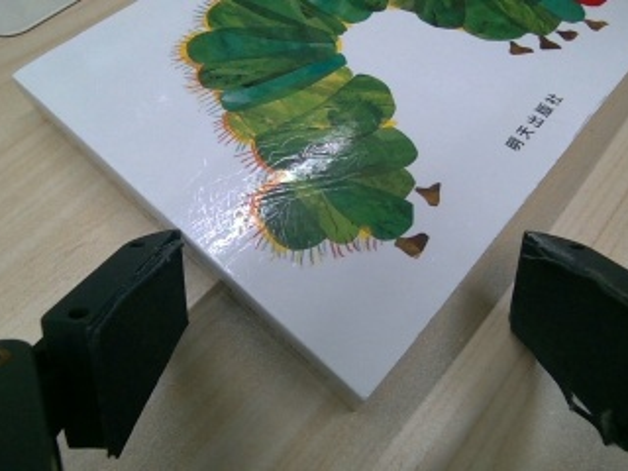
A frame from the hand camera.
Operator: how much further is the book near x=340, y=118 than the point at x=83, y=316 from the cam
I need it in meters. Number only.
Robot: 0.052
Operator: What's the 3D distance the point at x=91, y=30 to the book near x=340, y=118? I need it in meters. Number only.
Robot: 0.091
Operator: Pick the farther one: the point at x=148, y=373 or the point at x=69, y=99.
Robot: point at x=69, y=99
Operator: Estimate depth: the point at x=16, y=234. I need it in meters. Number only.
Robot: 0.111
